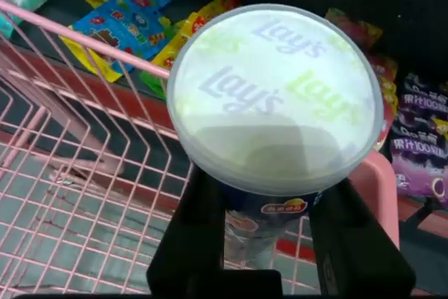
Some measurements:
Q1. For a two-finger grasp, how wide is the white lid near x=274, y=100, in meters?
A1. About 0.06 m.

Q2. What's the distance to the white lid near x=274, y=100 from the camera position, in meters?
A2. 0.08 m or so.

